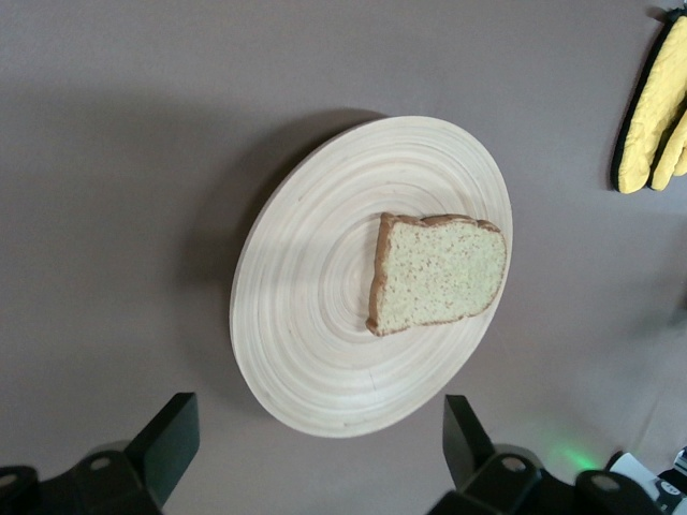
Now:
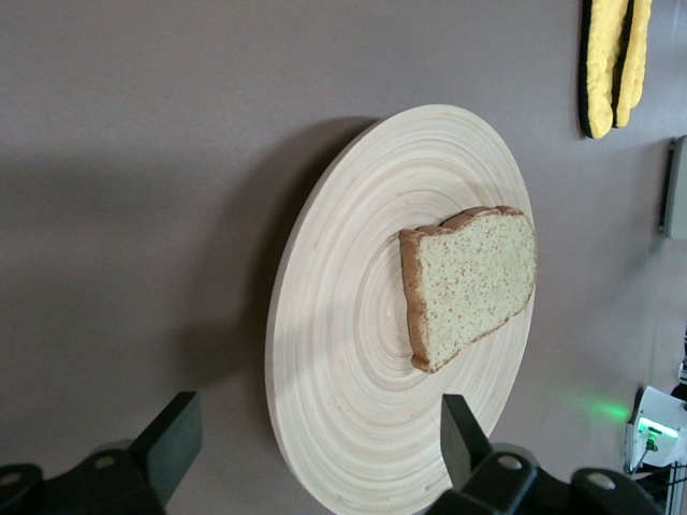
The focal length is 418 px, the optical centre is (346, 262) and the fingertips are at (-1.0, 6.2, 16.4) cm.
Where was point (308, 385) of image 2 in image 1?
[268, 301]
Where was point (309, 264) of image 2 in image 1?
[291, 211]
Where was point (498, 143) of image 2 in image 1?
[491, 165]
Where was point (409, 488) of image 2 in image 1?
[330, 418]
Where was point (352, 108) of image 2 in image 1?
[369, 104]
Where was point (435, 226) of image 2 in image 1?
[416, 219]
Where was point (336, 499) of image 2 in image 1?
[264, 394]
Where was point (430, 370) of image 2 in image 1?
[377, 333]
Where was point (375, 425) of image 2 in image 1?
[317, 358]
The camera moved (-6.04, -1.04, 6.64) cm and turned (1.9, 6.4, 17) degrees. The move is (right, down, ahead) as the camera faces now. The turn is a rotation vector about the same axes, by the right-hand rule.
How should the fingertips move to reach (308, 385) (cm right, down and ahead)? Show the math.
Same point in image 1: (268, 301)
Lens distortion: small
With the camera's turn undone = (268, 301) rotated by (-1.9, -6.4, -17) degrees = (236, 345)
Disparity in x = 236 − 308 = -72 px
Pixels from centre = 236 − 346 = -110 px
Depth = (focal length × move right − pixels from centre × move ahead) / disparity = (418 × (-6.04) − (-110) × 6.64) / (-72) = (-2524.72 − (-730.4)) / (-72) = -1794.32 / (-72) = 24.9 cm
Right of the camera = (x − centre x) × depth / focal length = (308 − 346) × 24.9 / 418 = -2.3 cm
Down from the camera = (y − centre y) × depth / focal length = (385 − 262) × 24.9 / 418 = 7.3 cm
Offset = (right, down, depth) − fingertips = (-2.3, 7.3, 24.9) − (-1.0, 6.2, 16.4) = (-1.3, 1.1, 8.5) cm
Between the fingers? no
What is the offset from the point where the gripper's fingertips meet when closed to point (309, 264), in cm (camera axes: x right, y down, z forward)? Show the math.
Same point in image 1: (291, 211)
Lens distortion: small
With the camera's turn undone = (291, 211) rotated by (-1.9, -6.4, -17) degrees = (233, 249)
Disparity in x = 233 − 309 = -76 px
Pixels from centre = 233 − 346 = -113 px
Depth = (focal length × move right − pixels from centre × move ahead) / disparity = (418 × (-6.04) − (-113) × 6.64) / (-76) = (-2524.72 − (-750.32)) / (-76) = -1774.4 / (-76) = 23.3 cm
Right of the camera = (x − centre x) × depth / focal length = (309 − 346) × 23.3 / 418 = -2.1 cm
Down from the camera = (y − centre y) × depth / focal length = (264 − 262) × 23.3 / 418 = 0.1 cm
Offset = (right, down, depth) − fingertips = (-2.1, 0.1, 23.3) − (-1.0, 6.2, 16.4) = (-1.1, -6.1, 6.9) cm
Between the fingers? no
